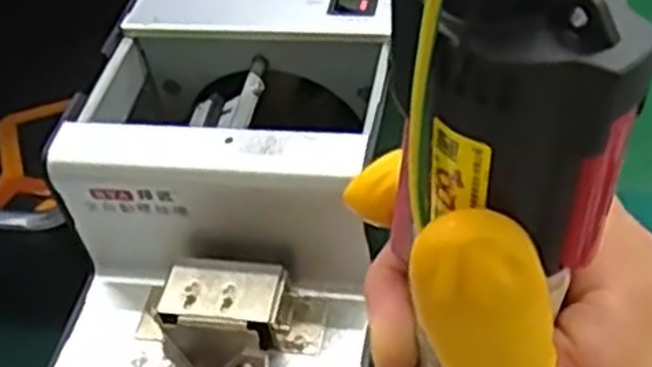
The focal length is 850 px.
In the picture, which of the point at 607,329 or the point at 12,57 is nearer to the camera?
the point at 607,329

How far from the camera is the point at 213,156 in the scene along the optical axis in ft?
1.040

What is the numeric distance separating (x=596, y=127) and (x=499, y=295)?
3.4 centimetres

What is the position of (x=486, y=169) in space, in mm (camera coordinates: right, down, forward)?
(27, -2, 144)

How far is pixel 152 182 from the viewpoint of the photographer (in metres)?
0.322

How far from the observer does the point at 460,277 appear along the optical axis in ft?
0.474

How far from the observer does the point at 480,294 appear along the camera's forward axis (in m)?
0.146

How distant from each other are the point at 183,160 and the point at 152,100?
9.0cm

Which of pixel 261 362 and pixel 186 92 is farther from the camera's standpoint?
pixel 186 92

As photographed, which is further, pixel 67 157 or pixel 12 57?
pixel 12 57

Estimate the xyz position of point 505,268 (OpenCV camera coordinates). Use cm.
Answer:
(3.1, 1.5, 14.5)

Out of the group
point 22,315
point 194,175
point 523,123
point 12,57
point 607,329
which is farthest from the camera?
point 12,57

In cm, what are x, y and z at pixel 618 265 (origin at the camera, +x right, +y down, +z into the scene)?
(6.4, 1.8, 18.4)

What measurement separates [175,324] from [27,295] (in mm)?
139

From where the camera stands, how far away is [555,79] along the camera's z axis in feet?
0.413

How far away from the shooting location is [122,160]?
0.321m

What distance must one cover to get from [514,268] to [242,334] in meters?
0.188

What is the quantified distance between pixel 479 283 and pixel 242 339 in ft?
0.615

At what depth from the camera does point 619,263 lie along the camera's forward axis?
18.4 centimetres

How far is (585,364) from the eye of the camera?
176 millimetres

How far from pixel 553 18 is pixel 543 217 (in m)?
0.039

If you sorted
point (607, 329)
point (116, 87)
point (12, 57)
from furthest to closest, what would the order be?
point (12, 57), point (116, 87), point (607, 329)

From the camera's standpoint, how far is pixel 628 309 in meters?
0.179
